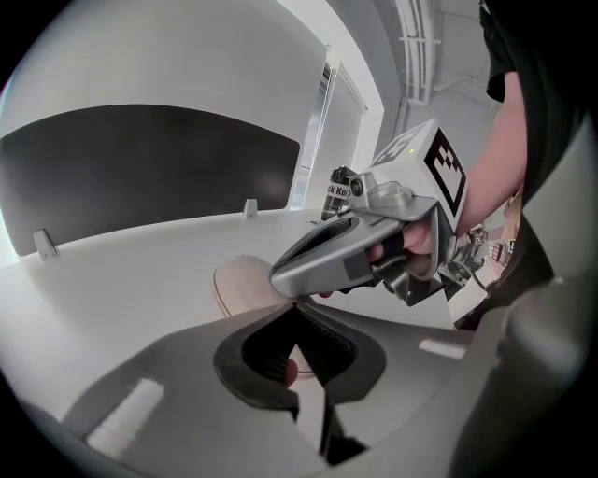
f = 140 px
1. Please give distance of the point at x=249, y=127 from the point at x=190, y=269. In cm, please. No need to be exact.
33
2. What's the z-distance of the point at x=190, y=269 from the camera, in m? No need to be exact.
0.18
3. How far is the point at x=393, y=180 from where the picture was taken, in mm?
98
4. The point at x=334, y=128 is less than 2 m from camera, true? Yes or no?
yes
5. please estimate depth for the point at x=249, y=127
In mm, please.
278
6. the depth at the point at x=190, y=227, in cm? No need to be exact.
28
